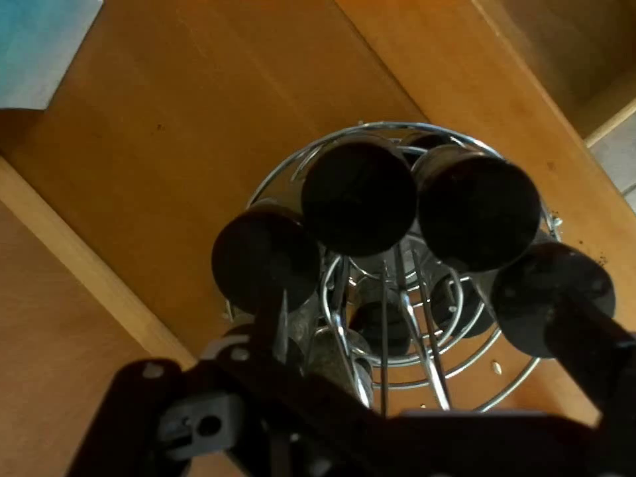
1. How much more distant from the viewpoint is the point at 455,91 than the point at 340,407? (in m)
0.296
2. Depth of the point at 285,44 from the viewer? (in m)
0.394
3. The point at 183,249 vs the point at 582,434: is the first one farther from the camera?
yes
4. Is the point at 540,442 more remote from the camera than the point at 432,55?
no
